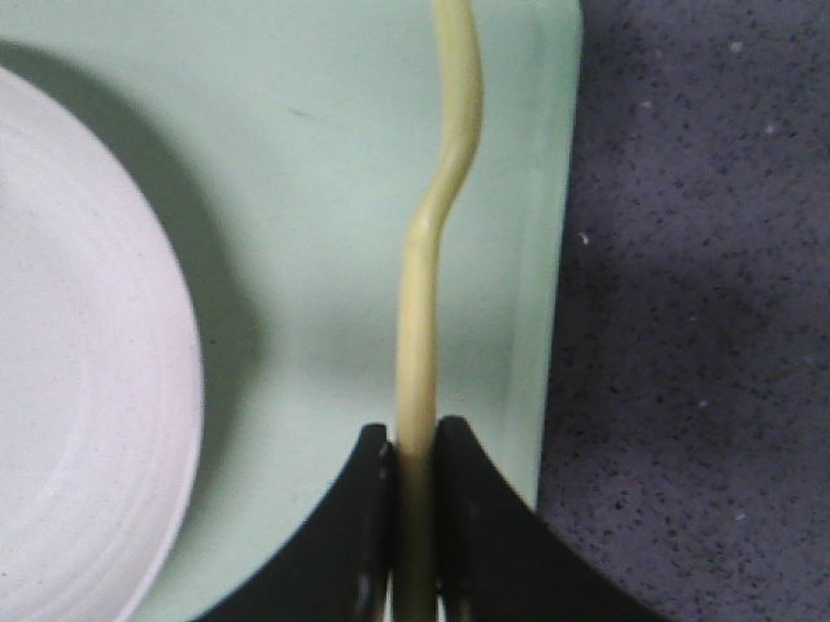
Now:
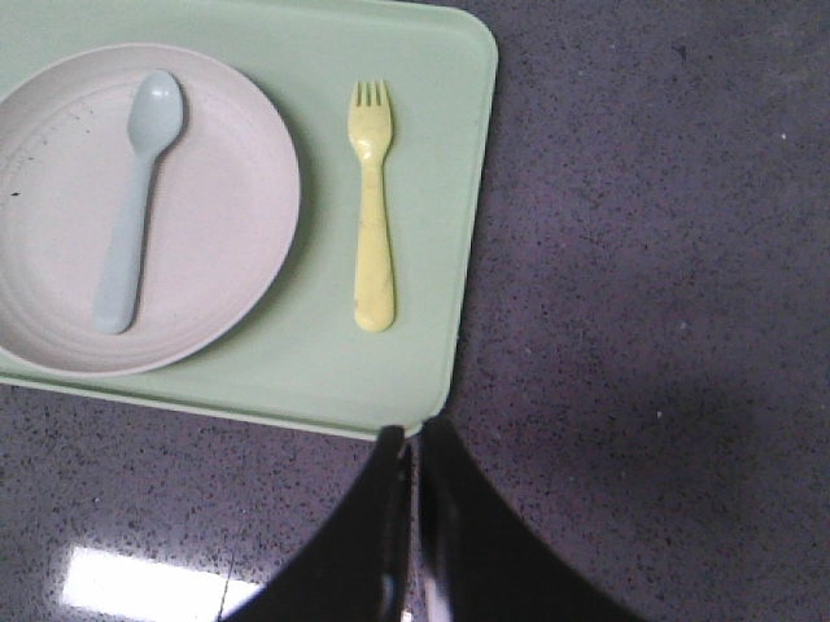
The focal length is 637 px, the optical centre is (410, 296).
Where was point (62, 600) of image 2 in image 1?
out of view
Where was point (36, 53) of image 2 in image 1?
out of view
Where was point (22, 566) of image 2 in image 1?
out of view
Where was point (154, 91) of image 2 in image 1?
out of view
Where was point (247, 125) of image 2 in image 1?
[86, 193]
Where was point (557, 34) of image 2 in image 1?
out of view
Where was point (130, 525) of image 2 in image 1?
out of view
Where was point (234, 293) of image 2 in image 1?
[99, 547]
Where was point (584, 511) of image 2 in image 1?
out of view
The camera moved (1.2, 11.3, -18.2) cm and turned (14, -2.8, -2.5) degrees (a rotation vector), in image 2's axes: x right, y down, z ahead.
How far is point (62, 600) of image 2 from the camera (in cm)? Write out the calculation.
Match in image 1: out of view, so can't triangulate
Estimated depth ≈ 32.3 cm
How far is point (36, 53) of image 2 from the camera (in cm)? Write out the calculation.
Match in image 1: out of view, so can't triangulate
Estimated depth ≈ 40.5 cm
